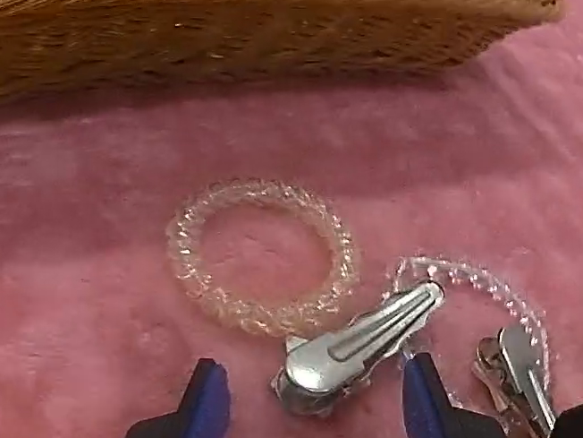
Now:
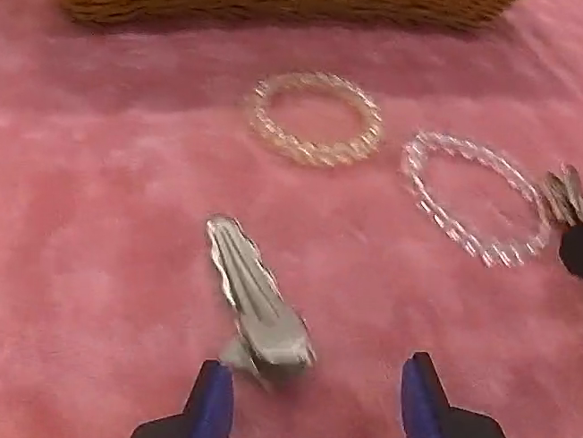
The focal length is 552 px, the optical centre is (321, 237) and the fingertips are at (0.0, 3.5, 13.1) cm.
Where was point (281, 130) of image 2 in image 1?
[221, 284]
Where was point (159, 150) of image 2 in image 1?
[54, 338]
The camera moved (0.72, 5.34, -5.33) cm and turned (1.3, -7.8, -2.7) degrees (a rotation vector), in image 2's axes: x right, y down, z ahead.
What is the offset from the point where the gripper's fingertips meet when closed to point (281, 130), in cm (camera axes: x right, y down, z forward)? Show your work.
Match in image 1: (221, 284)
Lens distortion: small
Without the rotation = (221, 284) rotated by (-1.3, 7.8, 2.7) degrees = (295, 293)
Shift in y = 293 - 130 = 163 px
Pixels from centre = 293 - 237 = 56 px
Depth = (focal length · move down - pixels from centre · move ahead) / shift = (552 · 5.34 - 56 · (-5.33)) / 163 = (2947.68 - (-298.48)) / 163 = 3246.16 / 163 = 19.9 cm
Right of the camera = (x - centre x) · depth / focal length = (281 - 321) · 19.9 / 552 = -1.4 cm
Down from the camera = (y - centre y) · depth / focal length = (130 - 237) · 19.9 / 552 = -3.9 cm
From the fingertips = (right, down, depth) - fingertips = (-1.4, -3.9, 19.9) - (0.0, 3.5, 13.1) = (-1.4, -7.4, 6.8) cm
Between the fingers? no
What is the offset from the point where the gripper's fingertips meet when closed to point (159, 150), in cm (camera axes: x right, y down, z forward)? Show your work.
Match in image 1: (54, 338)
Lens distortion: large, but it has little effect on this depth
Without the rotation = (54, 338) rotated by (-1.3, 7.8, 2.7) degrees = (136, 335)
Shift in y = 335 - 150 = 185 px
Pixels from centre = 335 - 237 = 98 px
Depth = (focal length · move down - pixels from centre · move ahead) / shift = (552 · 5.34 - 98 · (-5.33)) / 185 = (2947.68 - (-522.34)) / 185 = 3470.02 / 185 = 18.8 cm
Right of the camera ≈ -5.7 cm
Down from the camera ≈ -3.1 cm
From the fingertips = (right, down, depth) - fingertips = (-5.7, -3.1, 18.8) - (0.0, 3.5, 13.1) = (-5.7, -6.6, 5.7) cm
Between the fingers? no
